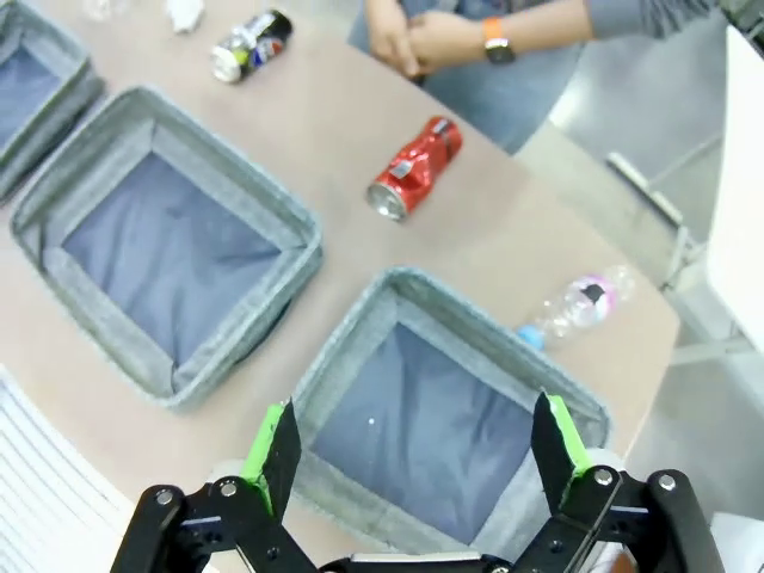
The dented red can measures five centimetres across.
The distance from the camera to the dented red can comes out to forty-five centimetres.
